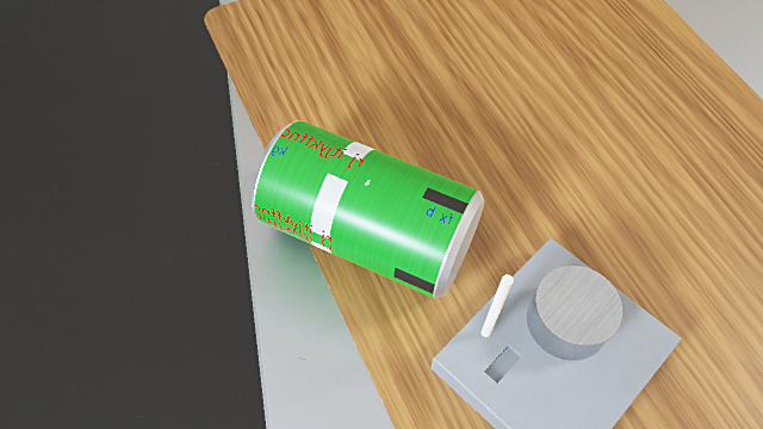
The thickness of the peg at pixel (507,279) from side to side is 0.5 centimeters.
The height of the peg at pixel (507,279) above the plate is 6.8 centimeters.
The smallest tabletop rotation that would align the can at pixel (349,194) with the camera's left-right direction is 26 degrees.
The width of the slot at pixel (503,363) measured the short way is 0.9 centimeters.
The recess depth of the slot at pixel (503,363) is 0.4 centimeters.
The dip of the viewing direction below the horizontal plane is 59 degrees.
